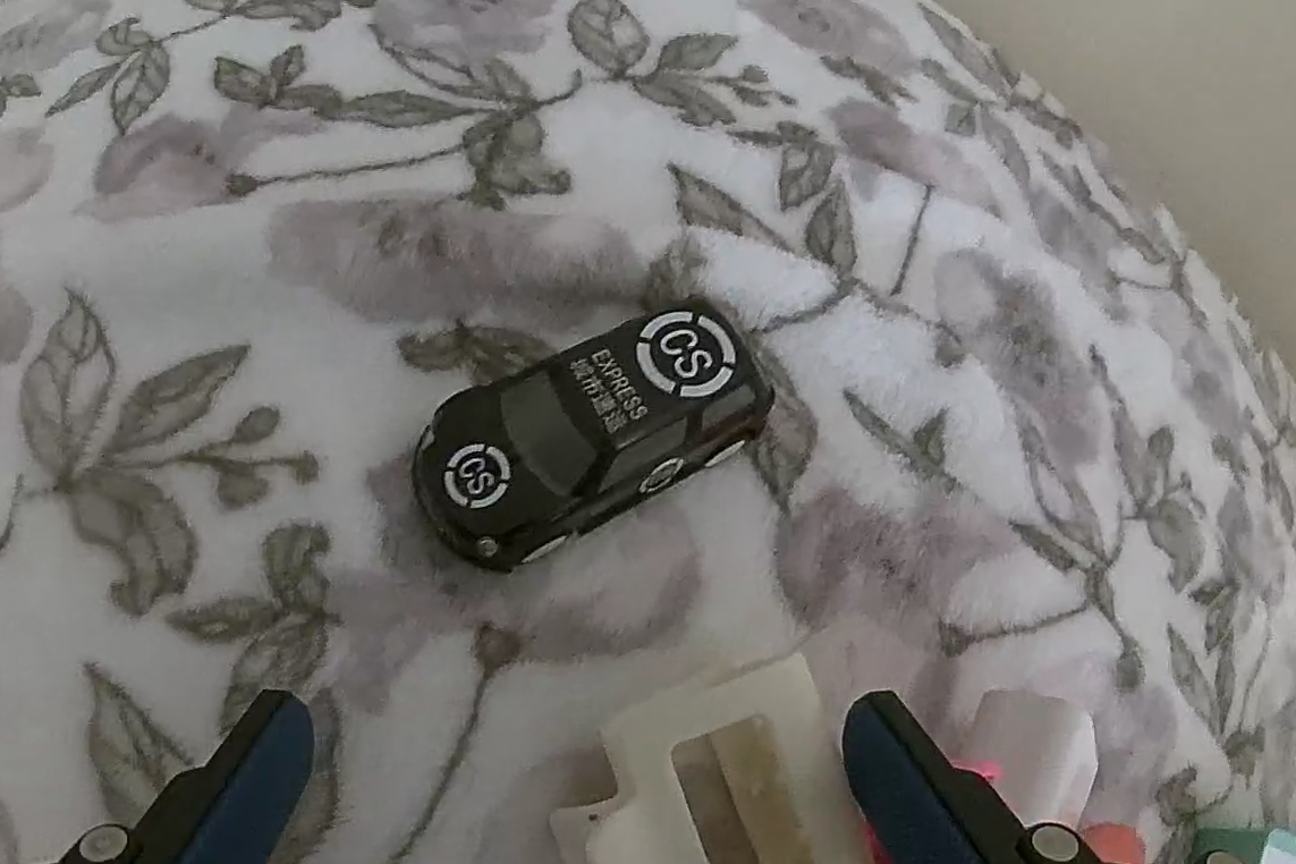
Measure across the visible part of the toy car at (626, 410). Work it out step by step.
True size ≈ 6.8 cm
Opposite edges: (423, 513), (750, 349)
Apparent size = √((750 - 423)² + (513 - 349)²) = 366 px
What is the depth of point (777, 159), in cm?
17.4
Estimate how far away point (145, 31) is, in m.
0.159
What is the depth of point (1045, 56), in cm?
23.5
